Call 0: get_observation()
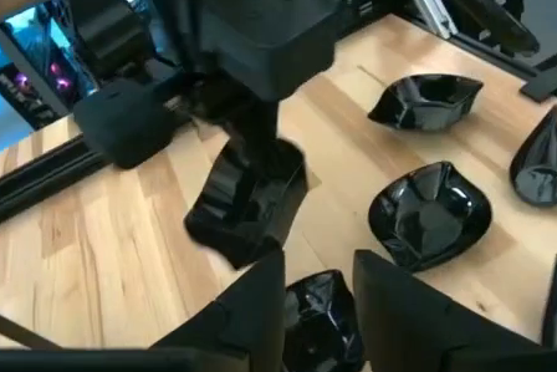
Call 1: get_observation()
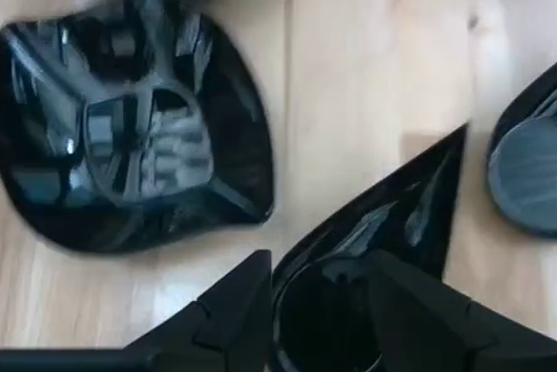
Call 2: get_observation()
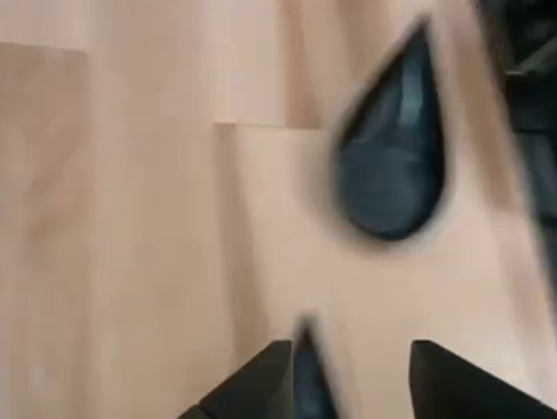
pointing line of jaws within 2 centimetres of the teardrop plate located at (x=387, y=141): no
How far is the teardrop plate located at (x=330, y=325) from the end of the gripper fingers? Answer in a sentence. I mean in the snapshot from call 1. The distance from the fingertips to the teardrop plate located at (x=330, y=325) is 2.7 centimetres.
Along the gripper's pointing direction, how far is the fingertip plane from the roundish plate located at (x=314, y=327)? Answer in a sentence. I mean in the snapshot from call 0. The fingertips would come level with the roundish plate located at (x=314, y=327) after a forward move of 13.8 centimetres.
